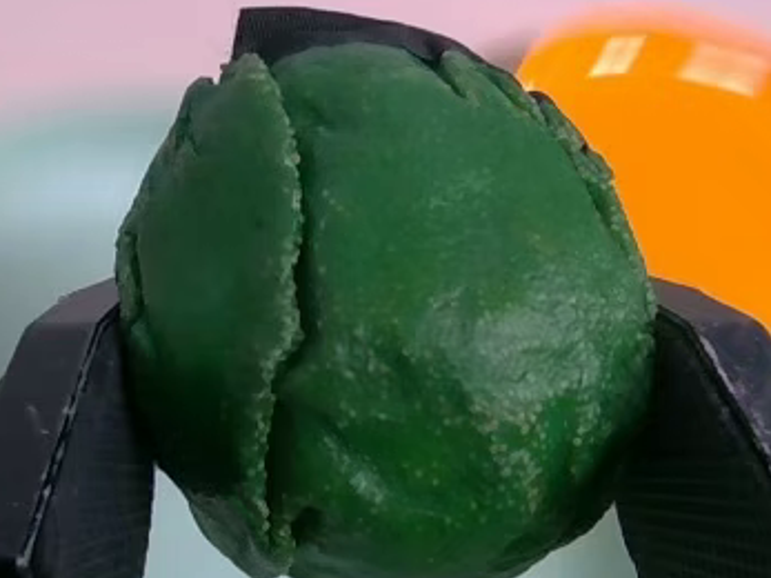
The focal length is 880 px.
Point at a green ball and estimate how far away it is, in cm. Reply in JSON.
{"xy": [387, 305], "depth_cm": 7.0}
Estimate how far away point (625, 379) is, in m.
0.077
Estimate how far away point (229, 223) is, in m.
0.076
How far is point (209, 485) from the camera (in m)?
0.075
